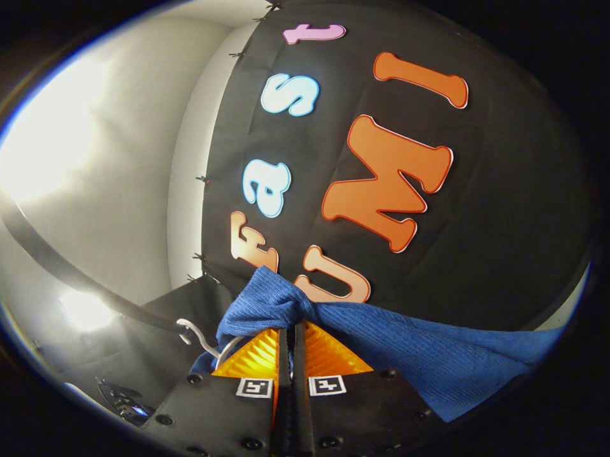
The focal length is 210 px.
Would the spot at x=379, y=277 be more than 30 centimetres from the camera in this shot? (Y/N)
Y
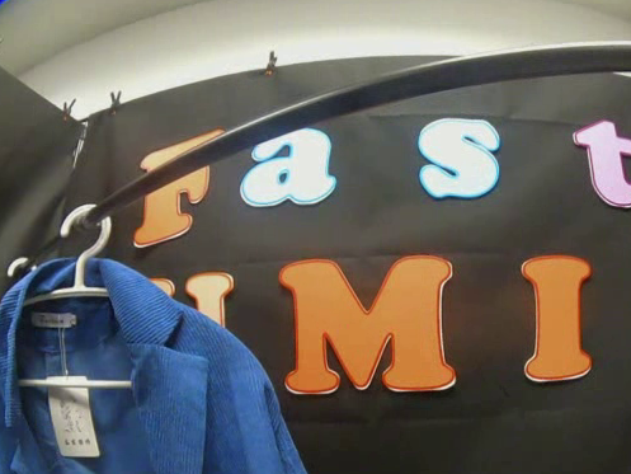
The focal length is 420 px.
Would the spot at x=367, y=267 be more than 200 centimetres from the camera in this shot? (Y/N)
N
